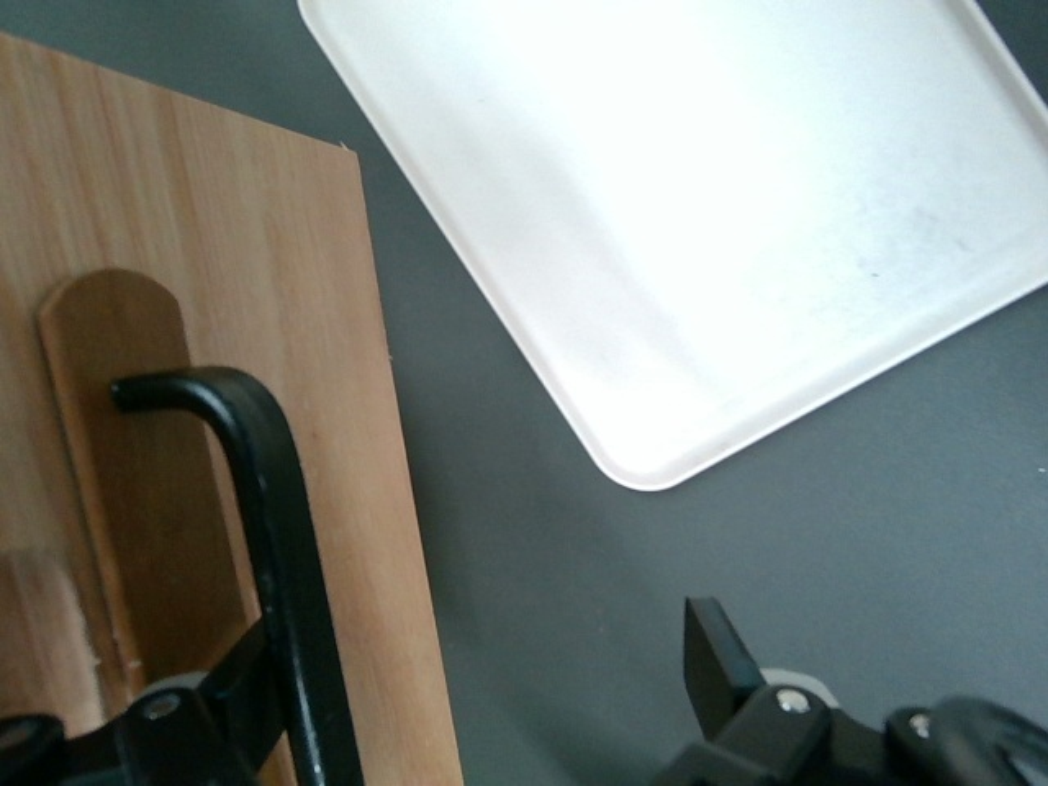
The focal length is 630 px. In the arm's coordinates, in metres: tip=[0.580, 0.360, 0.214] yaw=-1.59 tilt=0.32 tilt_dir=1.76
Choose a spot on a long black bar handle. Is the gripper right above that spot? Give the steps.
Long black bar handle: pixel (231, 400)
Spot straight below the gripper: (638, 409)
Gap right in the picture ≈ -0.034 m
Gap up in the picture ≈ 0.059 m
Picture right, in the arm's axes = (cos(yaw), sin(yaw)) = (cos(-1.59), sin(-1.59)) = (-0.019, -1.000)
Picture up, in the arm's axes = (-sin(yaw), cos(yaw)) = (1.000, -0.019)
Move = gap right × picture right + gap up × picture up = -0.034 × (-0.019, -1.000) + 0.059 × (1.000, -0.019) = (0.060, 0.033) m
Target = tip + move = (0.580, 0.360) + (0.060, 0.033) = (0.640, 0.393) m
Length of the move = √(0.060² + 0.033²) = 0.068 m
Lined up (within 0.02 m)? 0.068 ≥ 0.02, so no
